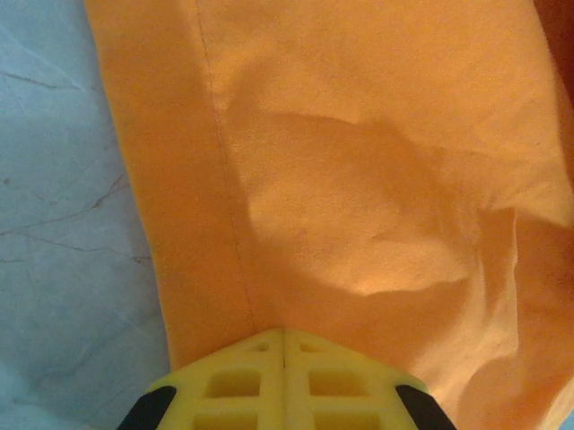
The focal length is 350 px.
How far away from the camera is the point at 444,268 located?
0.365ft

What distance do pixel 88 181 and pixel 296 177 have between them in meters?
0.047

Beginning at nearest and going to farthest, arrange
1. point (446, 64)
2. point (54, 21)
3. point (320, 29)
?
point (54, 21) → point (320, 29) → point (446, 64)

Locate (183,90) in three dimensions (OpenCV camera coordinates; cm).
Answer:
(-2.1, -2.7, 7.6)

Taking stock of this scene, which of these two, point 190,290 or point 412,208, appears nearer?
point 190,290

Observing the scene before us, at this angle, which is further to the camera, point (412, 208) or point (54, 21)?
point (412, 208)

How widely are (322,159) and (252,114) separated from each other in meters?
0.022

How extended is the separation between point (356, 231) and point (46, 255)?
72 millimetres

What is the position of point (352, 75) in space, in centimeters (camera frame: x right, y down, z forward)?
(2.0, -3.9, 9.7)

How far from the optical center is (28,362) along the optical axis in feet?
0.218

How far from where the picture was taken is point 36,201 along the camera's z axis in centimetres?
6.5

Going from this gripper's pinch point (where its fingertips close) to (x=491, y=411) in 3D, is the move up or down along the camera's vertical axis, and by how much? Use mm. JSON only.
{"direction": "down", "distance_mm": 37}

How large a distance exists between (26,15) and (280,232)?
2.56 inches

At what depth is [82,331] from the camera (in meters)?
0.071

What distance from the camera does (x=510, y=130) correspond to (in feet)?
0.423

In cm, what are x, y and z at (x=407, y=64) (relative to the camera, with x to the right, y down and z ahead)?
(3.8, -4.6, 10.6)

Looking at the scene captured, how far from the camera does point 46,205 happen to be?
0.216ft

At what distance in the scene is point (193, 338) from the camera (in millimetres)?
81

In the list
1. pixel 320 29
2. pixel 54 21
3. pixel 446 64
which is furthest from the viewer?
pixel 446 64

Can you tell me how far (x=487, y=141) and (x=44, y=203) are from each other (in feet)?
0.440

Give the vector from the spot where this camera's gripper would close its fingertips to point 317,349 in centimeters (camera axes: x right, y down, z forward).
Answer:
(0.7, -0.5, -1.4)

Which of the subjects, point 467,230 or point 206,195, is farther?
point 467,230

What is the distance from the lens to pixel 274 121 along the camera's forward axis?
87mm

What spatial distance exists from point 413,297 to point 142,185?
0.274 feet

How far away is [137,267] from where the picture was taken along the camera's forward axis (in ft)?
0.249

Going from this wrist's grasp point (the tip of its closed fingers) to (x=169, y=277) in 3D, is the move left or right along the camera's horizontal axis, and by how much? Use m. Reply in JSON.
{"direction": "left", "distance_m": 0.026}

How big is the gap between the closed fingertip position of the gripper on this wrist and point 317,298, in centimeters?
1.6
